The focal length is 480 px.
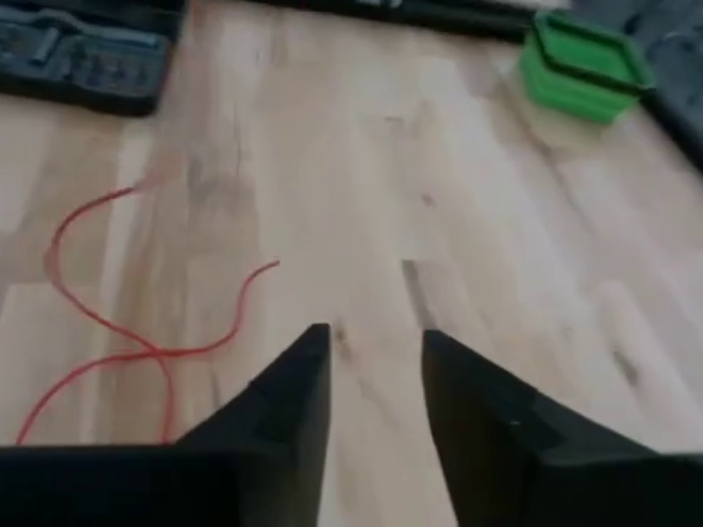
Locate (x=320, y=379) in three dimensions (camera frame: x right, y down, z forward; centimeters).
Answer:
(-0.5, 2.0, 7.9)

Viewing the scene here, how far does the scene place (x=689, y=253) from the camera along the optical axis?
39.9cm

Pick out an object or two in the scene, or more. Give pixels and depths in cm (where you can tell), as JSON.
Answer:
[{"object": "dark tool case", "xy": [41, 53], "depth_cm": 31.8}, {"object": "loose cord", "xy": [100, 316]}]

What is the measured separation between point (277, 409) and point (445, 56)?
20.16 inches

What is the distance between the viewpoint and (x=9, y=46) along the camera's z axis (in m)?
0.32

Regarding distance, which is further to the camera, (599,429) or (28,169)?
(28,169)

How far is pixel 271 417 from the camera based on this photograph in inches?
2.51

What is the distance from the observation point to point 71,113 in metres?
0.32

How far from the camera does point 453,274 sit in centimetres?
31.7

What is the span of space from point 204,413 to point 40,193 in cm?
16.8

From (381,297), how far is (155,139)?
19.0cm

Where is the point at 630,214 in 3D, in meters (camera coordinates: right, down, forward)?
(0.238, -0.042, 0.412)

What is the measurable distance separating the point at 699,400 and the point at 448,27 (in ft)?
1.44

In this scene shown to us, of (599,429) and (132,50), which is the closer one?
(599,429)

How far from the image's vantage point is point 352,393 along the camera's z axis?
24.7 cm

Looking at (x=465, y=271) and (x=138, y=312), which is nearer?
(x=138, y=312)

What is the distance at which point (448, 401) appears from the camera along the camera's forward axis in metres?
0.09

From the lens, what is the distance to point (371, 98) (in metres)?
0.42
